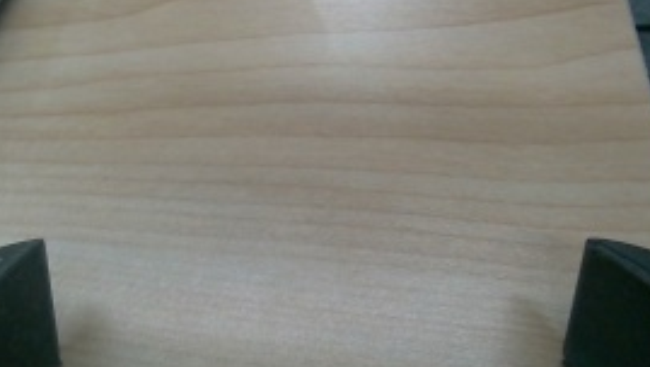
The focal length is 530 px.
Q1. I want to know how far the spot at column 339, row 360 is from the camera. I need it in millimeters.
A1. Somewhere near 95 mm.

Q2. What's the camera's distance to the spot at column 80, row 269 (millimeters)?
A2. The camera is 99 mm from the spot at column 80, row 269.

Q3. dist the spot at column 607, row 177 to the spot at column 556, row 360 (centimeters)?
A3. 4.5 cm

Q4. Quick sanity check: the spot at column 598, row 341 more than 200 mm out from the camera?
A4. nope

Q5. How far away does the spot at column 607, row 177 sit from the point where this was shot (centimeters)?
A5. Somewhere near 12.2 cm.

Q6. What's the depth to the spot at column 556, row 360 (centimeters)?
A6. Maybe 9.9 cm.

